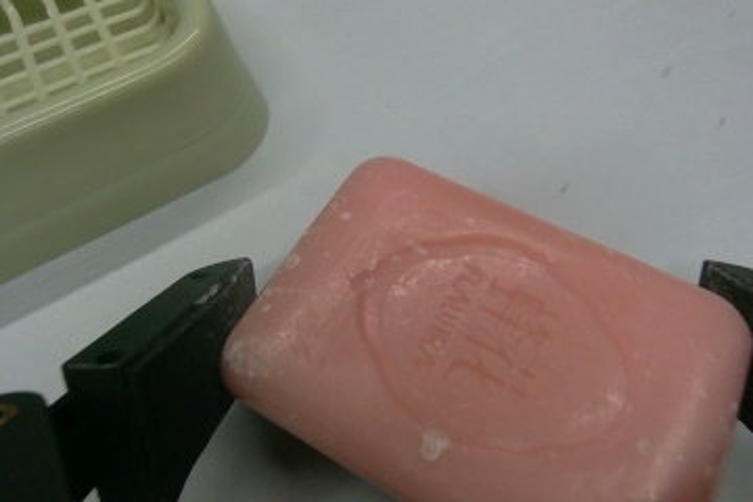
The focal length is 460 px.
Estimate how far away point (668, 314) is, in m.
0.066
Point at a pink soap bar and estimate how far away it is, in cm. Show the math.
Position in the image: (492, 362)
Opposite edges: (276, 276), (720, 466)
Size in pixels = √((720 - 276)² + (466 - 276)²) = 483 px
True size ≈ 6.8 cm
Depth = focal length × true size / size in pixels = 460 × 6.8 / 483 = 6.5 cm
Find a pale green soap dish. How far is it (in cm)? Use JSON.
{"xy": [126, 107], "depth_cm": 9.4}
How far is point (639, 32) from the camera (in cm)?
14.2
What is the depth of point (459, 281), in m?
0.068
